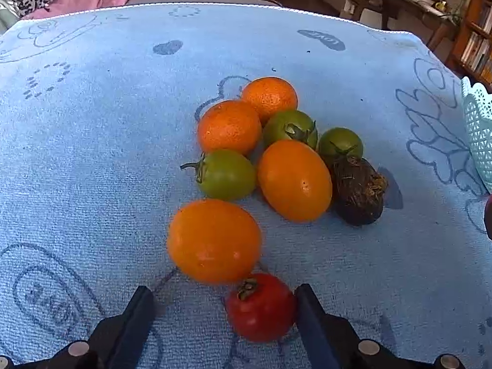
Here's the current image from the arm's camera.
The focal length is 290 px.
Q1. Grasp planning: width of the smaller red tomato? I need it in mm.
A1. 28 mm

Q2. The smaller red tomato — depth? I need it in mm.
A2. 107 mm

